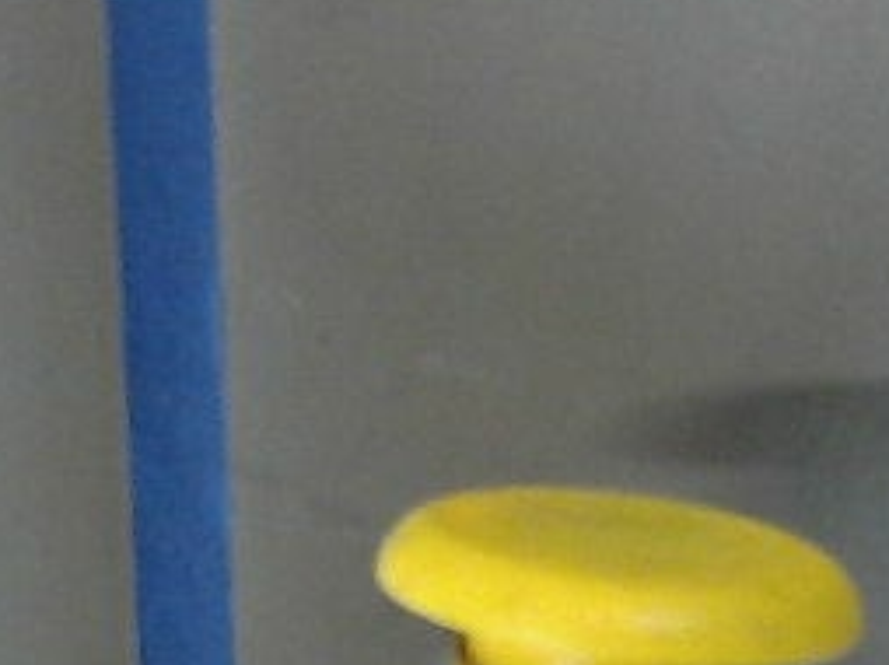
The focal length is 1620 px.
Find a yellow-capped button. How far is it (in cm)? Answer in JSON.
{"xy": [624, 607], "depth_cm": 13.2}
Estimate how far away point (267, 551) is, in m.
0.168
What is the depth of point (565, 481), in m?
0.170
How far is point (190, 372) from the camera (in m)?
0.164
